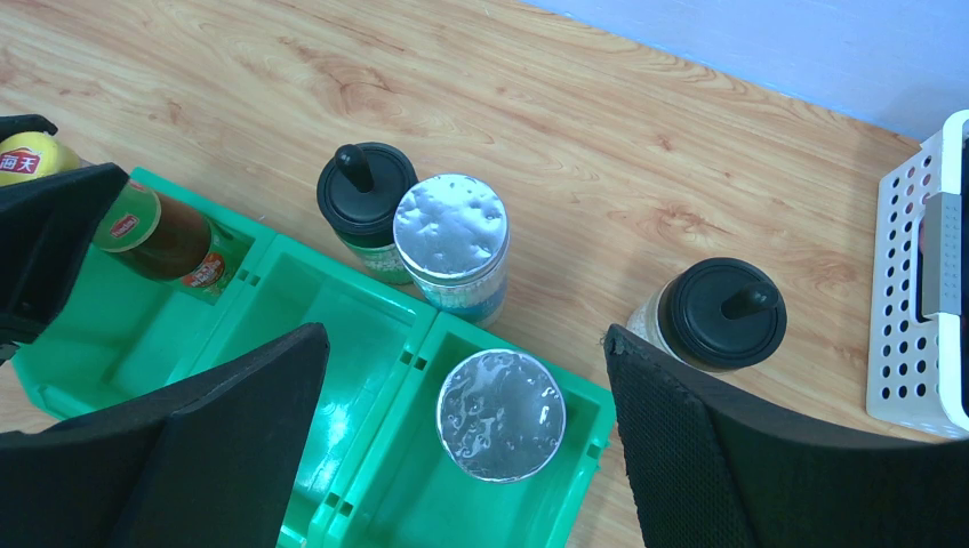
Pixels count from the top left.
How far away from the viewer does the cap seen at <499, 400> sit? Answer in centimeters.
21.7
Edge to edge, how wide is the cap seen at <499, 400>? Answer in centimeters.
5.5
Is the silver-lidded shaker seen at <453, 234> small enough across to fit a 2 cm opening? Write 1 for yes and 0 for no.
0
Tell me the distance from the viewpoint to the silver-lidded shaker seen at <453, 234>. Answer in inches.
9.5
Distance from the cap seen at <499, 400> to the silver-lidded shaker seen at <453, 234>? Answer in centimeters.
8.2
